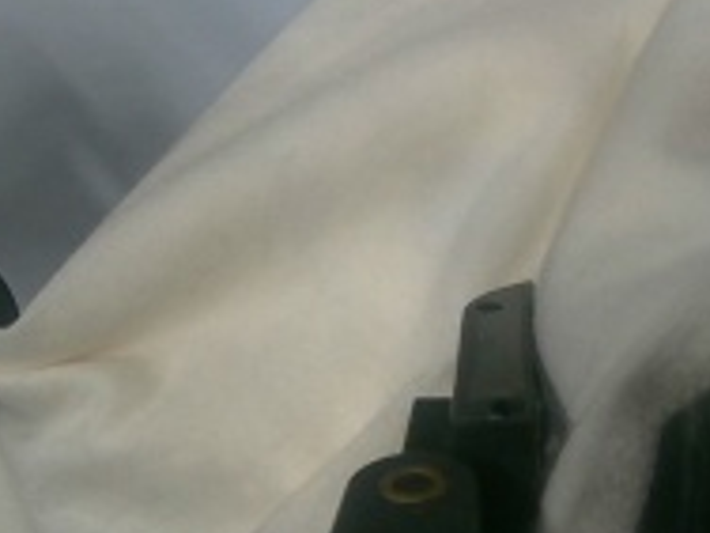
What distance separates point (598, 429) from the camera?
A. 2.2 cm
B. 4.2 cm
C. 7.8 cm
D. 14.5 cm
C
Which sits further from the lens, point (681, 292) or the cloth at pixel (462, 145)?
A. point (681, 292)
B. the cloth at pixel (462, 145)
B
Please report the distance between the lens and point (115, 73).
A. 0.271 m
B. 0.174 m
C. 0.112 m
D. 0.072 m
A
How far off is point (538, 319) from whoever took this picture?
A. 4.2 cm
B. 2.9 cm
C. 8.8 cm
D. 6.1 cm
C
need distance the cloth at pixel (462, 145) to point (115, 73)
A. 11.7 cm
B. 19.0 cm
B
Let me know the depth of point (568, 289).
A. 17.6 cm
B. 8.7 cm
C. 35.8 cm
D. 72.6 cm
B
